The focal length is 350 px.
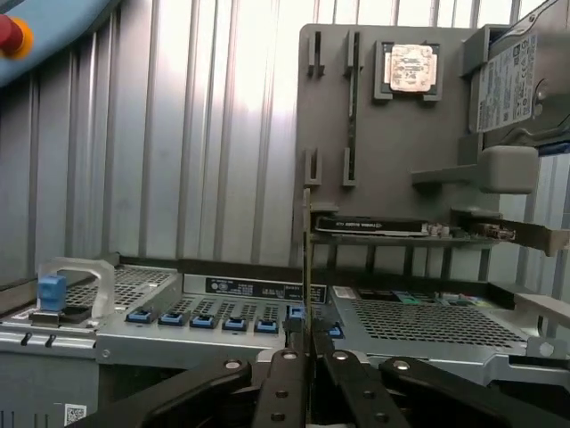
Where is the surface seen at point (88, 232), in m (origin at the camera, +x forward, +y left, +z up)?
(0.359, 0.201, -0.014)

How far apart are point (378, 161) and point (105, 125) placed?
278mm

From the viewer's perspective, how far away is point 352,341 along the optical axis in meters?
0.22

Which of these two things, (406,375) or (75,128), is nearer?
(406,375)

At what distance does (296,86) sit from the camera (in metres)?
0.35

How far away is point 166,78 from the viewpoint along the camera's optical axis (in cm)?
35.1

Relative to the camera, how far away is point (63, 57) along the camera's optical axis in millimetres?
347

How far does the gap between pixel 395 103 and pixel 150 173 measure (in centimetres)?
25.5

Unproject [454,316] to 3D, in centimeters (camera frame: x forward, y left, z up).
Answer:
(27.9, -13.7, -7.9)

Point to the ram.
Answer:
[308, 259]

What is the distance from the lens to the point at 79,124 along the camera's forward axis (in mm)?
353

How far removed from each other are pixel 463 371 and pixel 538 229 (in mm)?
120

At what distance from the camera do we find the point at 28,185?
0.35m

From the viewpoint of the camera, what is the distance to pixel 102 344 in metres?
0.20

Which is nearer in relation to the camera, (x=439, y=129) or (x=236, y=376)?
(x=236, y=376)

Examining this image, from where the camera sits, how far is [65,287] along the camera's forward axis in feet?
0.69

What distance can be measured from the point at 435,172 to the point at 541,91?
88 millimetres

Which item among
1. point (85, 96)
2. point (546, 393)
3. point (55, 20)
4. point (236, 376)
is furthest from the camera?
point (85, 96)
